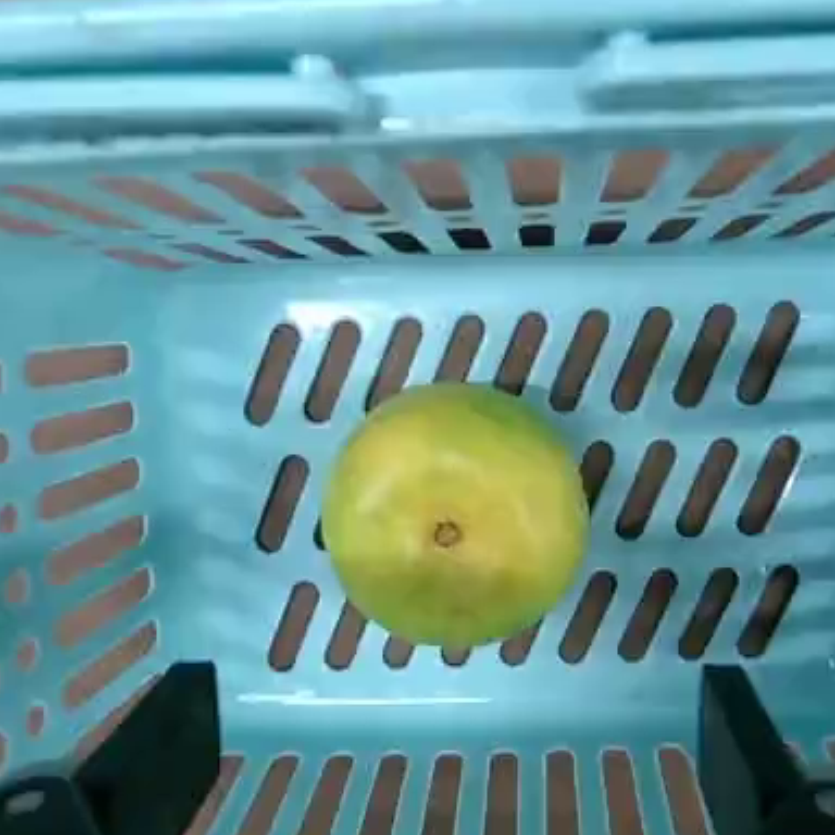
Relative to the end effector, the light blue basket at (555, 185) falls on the right.
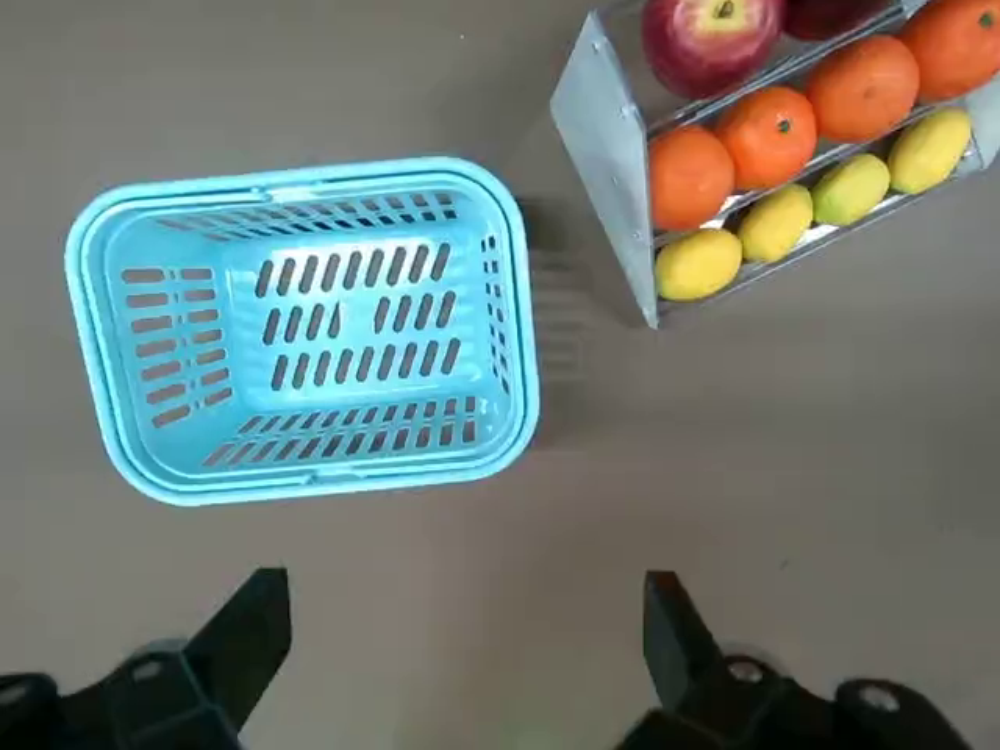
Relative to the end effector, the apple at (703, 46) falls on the right.
